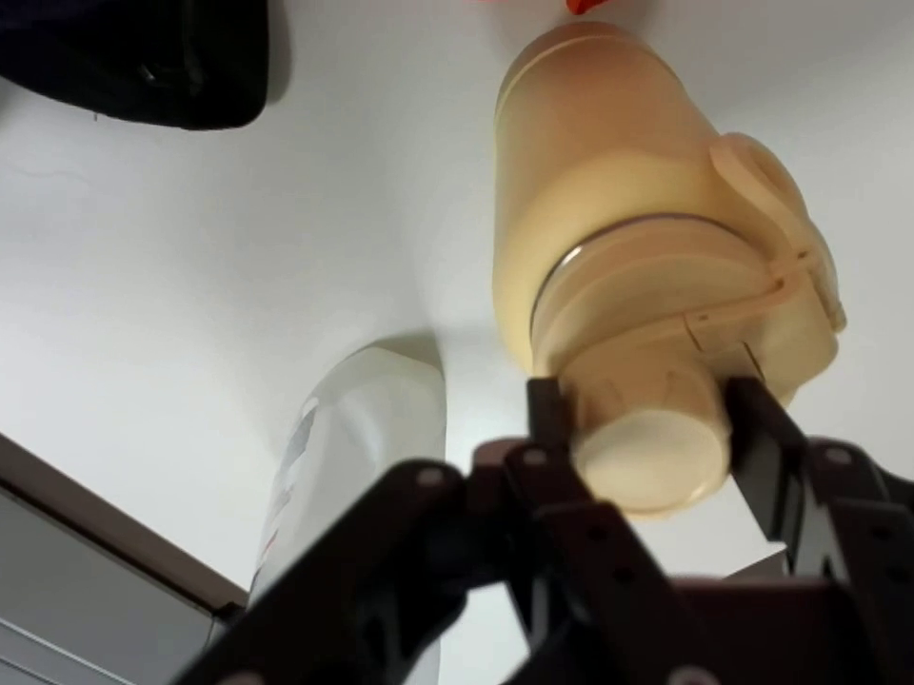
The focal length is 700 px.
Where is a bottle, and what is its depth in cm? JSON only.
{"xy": [598, 163], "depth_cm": 19.1}
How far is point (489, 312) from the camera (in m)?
0.48
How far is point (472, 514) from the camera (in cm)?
11.7
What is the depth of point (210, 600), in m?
2.01
